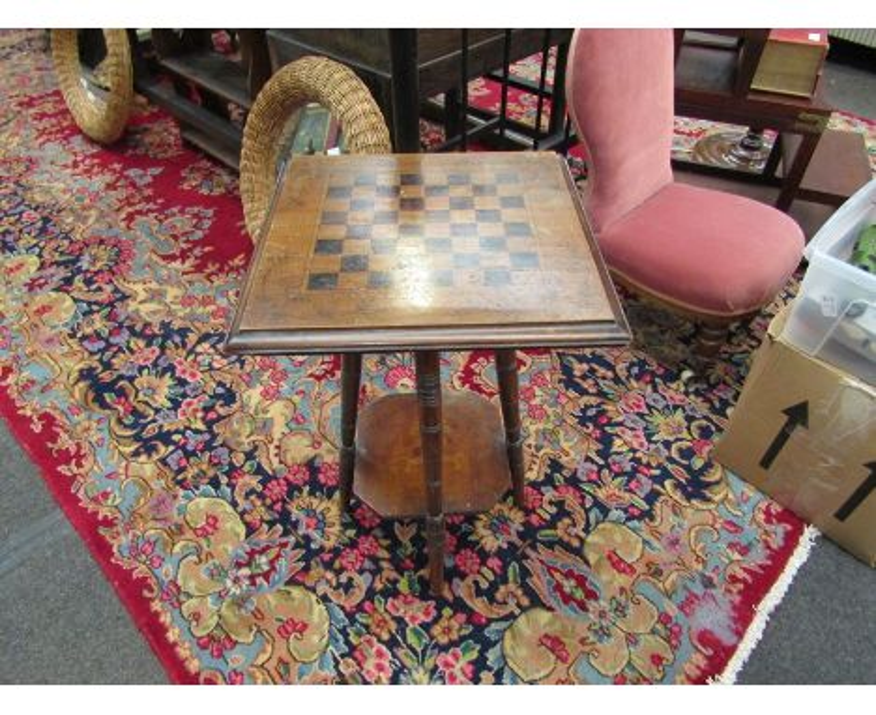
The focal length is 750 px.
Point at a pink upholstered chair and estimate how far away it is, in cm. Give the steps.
Position in the image: (661, 210)
Endpoints: (579, 30), (740, 319)
Span in pixels = √((740 − 579)² + (319 − 30)²) = 331 px
Actual span ≈ 74.0 cm
Distance from the camera = focal length × actual span ÷ span in pixels = 750 × 74.0 ÷ 331 = 167.7 cm
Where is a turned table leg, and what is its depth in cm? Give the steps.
Position in the image: (431, 461)
Endpoints: (427, 352), (437, 594)
Span in pixels = √((437 − 427)² + (594 − 352)²) = 242 px
Actual span ≈ 39.5 cm
Distance from the camera = focal length × actual span ÷ span in pixels = 750 × 39.5 ÷ 242 = 122.4 cm
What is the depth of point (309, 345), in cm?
105.4
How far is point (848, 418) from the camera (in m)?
1.402
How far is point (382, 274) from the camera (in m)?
1.143
